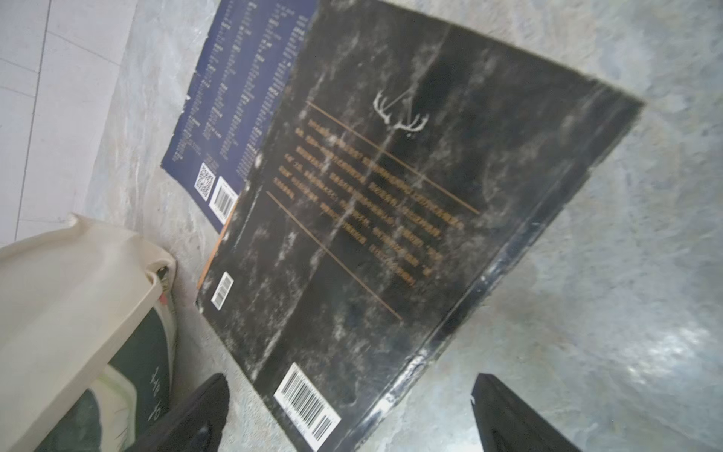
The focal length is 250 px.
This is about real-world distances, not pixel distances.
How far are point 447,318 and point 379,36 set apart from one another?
123 mm

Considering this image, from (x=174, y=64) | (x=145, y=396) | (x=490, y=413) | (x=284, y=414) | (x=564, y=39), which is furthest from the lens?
(x=174, y=64)

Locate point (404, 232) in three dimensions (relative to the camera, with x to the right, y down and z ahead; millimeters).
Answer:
(23, -1, 113)

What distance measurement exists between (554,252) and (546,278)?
1.1 cm

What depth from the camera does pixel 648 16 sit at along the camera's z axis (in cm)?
9.3

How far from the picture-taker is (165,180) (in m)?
0.304

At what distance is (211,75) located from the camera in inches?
9.01

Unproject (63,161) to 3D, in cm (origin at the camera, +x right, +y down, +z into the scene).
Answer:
(-51.1, -12.3, 44.7)

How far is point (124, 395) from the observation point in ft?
0.575

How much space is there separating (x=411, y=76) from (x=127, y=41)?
19.70 inches

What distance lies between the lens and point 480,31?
0.123 metres

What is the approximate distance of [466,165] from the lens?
0.099 metres

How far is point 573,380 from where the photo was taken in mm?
103

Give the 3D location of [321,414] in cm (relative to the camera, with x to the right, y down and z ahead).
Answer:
(-1.7, 9.0, 13.7)

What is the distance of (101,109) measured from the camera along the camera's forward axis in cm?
43.1

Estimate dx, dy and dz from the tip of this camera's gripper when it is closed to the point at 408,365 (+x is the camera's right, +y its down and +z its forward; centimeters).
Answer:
(2.4, 0.2, 1.6)

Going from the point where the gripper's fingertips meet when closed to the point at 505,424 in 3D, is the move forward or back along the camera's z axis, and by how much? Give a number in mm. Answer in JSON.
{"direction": "back", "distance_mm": 20}

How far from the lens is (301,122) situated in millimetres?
143

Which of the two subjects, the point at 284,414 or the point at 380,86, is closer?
the point at 380,86

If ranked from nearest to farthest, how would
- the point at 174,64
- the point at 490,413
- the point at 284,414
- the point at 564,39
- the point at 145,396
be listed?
the point at 490,413 < the point at 564,39 < the point at 284,414 < the point at 145,396 < the point at 174,64

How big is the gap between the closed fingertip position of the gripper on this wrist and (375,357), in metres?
0.027

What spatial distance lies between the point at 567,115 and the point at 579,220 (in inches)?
1.67

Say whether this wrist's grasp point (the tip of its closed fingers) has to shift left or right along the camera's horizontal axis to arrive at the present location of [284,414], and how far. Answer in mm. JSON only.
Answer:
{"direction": "left", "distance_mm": 41}

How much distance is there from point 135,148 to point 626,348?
1.654 feet

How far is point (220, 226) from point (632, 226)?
25.9 centimetres

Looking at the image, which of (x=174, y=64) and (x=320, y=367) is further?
(x=174, y=64)

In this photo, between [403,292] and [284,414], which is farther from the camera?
[284,414]
